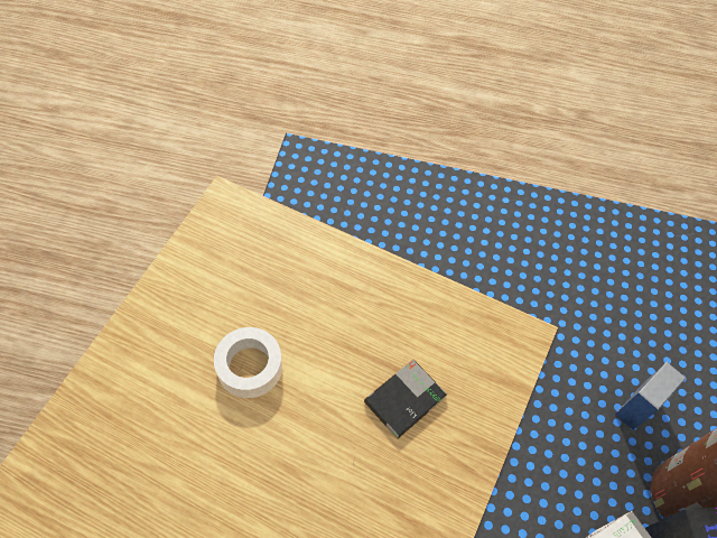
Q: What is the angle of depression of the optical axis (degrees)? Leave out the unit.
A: 61
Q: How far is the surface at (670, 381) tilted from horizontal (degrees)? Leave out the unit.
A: 0
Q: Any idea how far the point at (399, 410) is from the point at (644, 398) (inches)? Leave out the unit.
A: 7
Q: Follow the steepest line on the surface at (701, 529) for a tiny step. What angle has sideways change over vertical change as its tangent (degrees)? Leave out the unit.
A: 90
